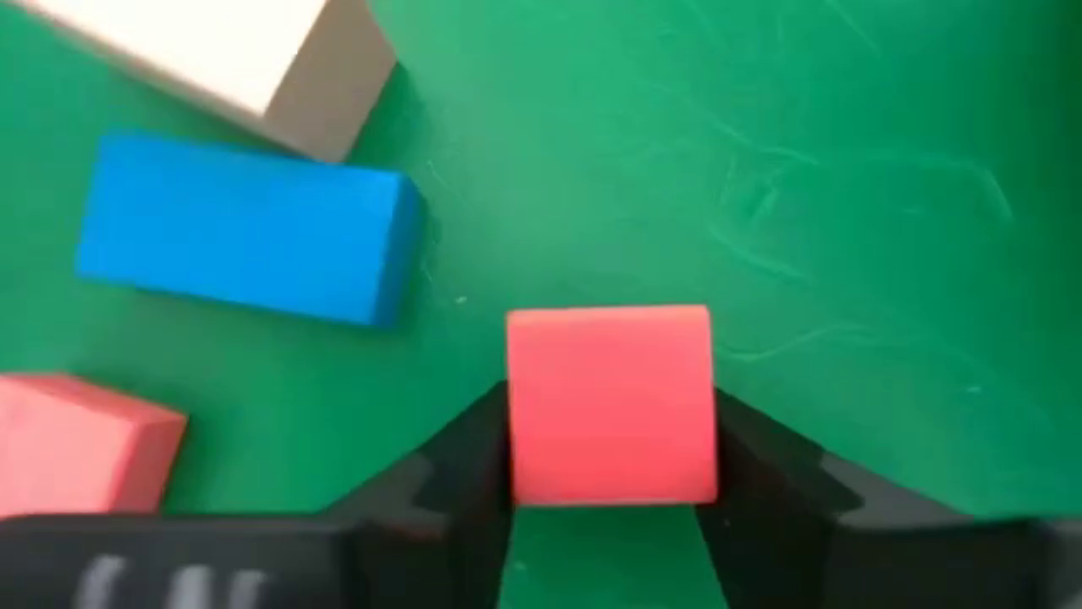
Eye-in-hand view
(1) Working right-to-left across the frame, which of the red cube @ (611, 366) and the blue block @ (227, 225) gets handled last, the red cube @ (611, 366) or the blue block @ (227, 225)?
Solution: the blue block
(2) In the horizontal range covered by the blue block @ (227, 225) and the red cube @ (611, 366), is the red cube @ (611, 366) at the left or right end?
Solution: right
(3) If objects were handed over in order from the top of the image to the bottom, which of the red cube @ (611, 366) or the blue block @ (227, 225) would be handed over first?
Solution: the blue block
